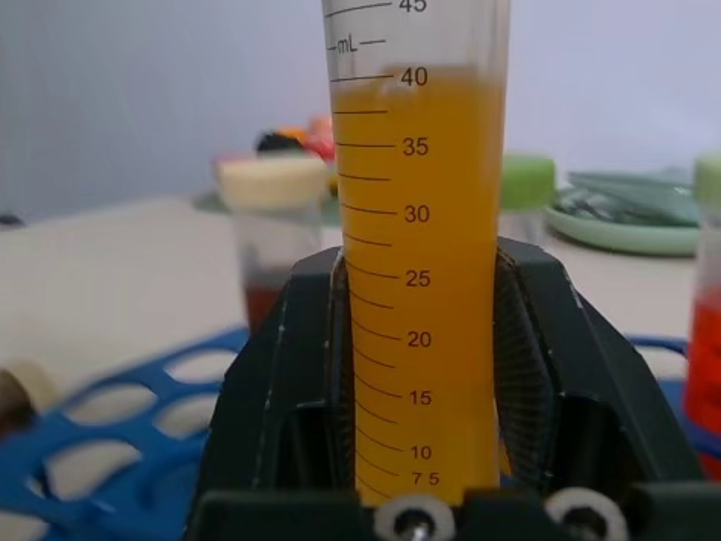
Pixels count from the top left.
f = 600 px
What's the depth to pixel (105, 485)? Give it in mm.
about 156 mm
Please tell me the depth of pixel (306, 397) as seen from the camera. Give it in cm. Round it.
about 6 cm
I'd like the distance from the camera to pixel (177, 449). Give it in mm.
about 167 mm
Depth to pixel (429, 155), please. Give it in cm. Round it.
about 8 cm
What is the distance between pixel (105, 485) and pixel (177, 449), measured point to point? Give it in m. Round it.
about 0.02 m
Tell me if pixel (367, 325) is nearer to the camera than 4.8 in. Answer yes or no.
yes
